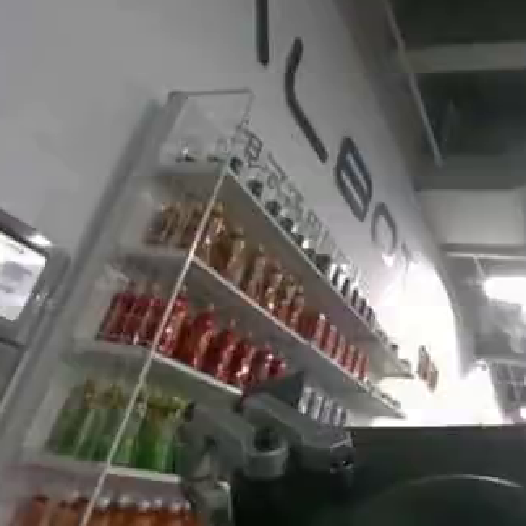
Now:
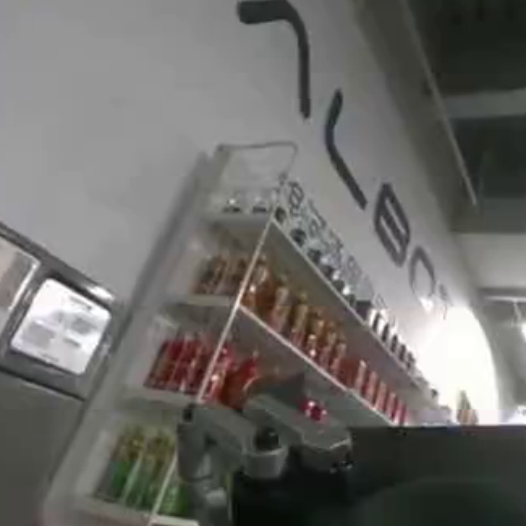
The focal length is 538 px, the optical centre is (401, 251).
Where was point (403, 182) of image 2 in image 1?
[365, 135]
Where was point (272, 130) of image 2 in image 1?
[228, 77]
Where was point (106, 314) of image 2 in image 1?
[40, 259]
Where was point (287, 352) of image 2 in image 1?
[244, 304]
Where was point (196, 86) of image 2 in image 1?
[144, 26]
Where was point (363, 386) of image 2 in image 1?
[323, 338]
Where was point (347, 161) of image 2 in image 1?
[307, 111]
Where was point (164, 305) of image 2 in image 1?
[113, 255]
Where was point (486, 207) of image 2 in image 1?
[449, 164]
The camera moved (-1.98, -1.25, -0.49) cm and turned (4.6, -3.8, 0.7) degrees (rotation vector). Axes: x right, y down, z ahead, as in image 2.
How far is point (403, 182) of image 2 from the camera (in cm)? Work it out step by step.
Same point in image 1: (365, 135)
Lens distortion: small
Without the rotation = (365, 135) rotated by (-4.6, 3.8, -0.7) degrees = (400, 180)
Shift in x = 400 - 403 = -3 px, too small to triangulate
Depth: about 392.7 cm
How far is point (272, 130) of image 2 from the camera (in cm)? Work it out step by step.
Same point in image 1: (228, 77)
Lens distortion: small
Without the rotation = (228, 77) rotated by (-4.6, 3.8, -0.7) degrees = (268, 128)
Shift in x = 268 - 272 = -4 px, too small to triangulate
Depth: about 244.6 cm
